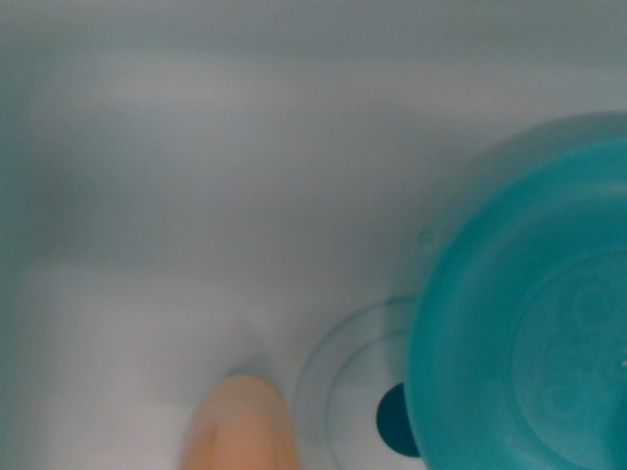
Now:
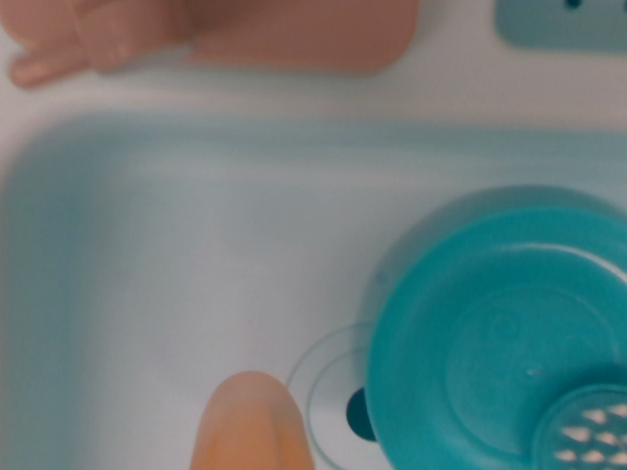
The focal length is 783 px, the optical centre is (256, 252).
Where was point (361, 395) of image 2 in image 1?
[398, 396]
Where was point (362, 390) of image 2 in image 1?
[399, 389]
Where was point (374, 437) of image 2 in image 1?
[416, 451]
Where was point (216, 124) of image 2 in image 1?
[199, 5]
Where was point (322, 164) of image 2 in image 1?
[344, 87]
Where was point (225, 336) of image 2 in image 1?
[217, 321]
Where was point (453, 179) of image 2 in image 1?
[520, 106]
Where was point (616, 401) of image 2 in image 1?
out of view
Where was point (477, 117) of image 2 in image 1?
out of view
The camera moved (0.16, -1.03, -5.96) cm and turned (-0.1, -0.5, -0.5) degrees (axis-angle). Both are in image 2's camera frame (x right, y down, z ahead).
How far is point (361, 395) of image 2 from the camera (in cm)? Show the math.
Match in image 1: (398, 396)
Lens distortion: small
Corrected for the turn = (398, 396) rotated by (0.1, 0.5, 0.5) degrees = (404, 396)
Disparity in x = 404 − 361 = 43 px
Pixels from centre = 404 − 256 = 148 px
Depth = (focal length × move right − pixels from centre × move ahead) ÷ disparity = (783 × 0.16 − 148 × (-5.96)) ÷ 43 = (125.28 − (-882.08)) ÷ 43 = 1007.36 ÷ 43 = 23.4 cm
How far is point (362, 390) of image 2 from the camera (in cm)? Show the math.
Match in image 1: (399, 389)
Lens distortion: small
Corrected for the turn = (399, 389) rotated by (0.1, 0.5, 0.5) degrees = (405, 389)
Disparity in x = 405 − 362 = 43 px
Pixels from centre = 405 − 256 = 149 px
Depth = (focal length × move right − pixels from centre × move ahead) ÷ disparity = (783 × 0.16 − 149 × (-5.96)) ÷ 43 = (125.28 − (-888.04)) ÷ 43 = 1013.32 ÷ 43 = 23.6 cm
